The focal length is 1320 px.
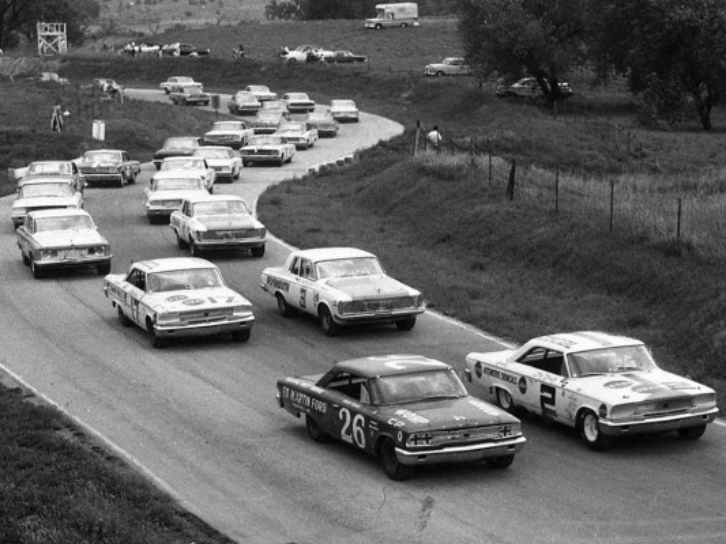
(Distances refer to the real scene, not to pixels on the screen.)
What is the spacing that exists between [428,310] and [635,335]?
184 inches

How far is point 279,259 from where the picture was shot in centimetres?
3226

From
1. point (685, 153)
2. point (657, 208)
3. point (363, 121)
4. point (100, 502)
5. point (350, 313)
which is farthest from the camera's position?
point (363, 121)

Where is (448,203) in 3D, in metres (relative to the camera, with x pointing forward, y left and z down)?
(35.90, -2.33, -1.87)

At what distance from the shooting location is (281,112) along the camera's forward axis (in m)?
74.8

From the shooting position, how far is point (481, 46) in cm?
7428

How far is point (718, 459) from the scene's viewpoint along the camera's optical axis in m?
16.6

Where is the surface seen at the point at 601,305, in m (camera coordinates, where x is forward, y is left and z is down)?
(25.62, -4.63, 0.65)

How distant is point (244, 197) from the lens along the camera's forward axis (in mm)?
43411

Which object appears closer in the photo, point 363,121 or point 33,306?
point 33,306

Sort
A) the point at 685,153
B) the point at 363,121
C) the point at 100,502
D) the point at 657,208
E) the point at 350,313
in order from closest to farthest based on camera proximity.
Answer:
the point at 100,502 → the point at 350,313 → the point at 657,208 → the point at 685,153 → the point at 363,121

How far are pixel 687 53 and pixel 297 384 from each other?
153 feet

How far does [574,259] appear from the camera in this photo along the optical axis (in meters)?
28.5

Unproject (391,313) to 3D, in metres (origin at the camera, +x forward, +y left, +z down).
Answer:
(23.84, -0.52, 0.75)

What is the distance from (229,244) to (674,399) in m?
16.6

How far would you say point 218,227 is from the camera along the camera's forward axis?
31653 millimetres

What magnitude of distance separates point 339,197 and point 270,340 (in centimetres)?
1966

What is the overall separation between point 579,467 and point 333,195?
2806cm

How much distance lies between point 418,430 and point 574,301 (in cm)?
1170

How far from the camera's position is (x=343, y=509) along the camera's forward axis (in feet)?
47.6

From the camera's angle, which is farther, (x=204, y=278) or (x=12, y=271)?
(x=12, y=271)

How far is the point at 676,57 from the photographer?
60.9m

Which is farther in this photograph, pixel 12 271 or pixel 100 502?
pixel 12 271
